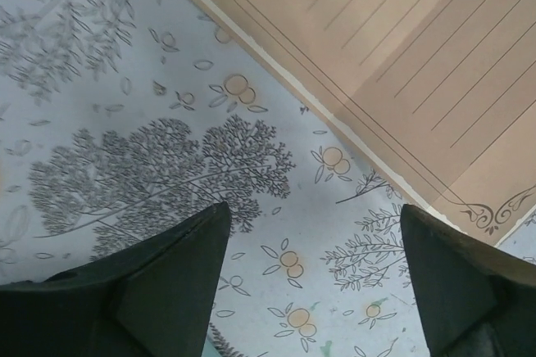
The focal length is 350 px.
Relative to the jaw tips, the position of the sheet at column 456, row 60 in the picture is higher.
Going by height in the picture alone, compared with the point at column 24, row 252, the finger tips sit higher.
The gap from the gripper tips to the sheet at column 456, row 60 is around 4 in.
